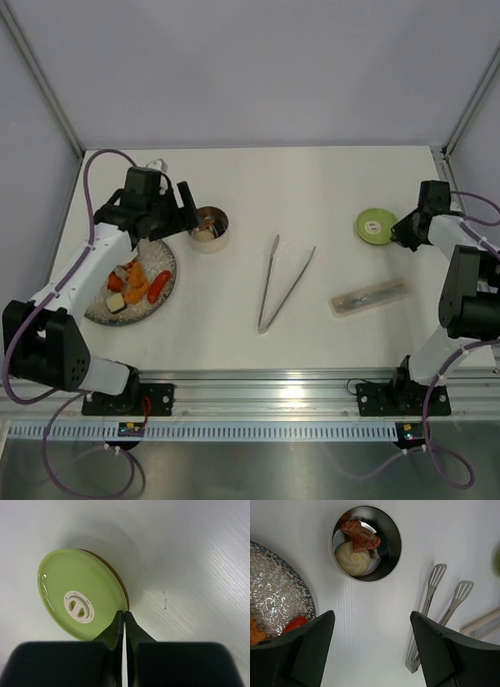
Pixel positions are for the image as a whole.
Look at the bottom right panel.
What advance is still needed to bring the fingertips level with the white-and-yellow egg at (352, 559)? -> Approx. 4.8 in.
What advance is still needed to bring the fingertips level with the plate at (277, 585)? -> Approx. 3.3 in.
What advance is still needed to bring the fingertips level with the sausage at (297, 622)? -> Approx. 1.5 in.
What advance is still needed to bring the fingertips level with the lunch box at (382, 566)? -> Approx. 5.6 in.
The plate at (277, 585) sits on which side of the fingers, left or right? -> Confirmed: left.
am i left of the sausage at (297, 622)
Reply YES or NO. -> NO
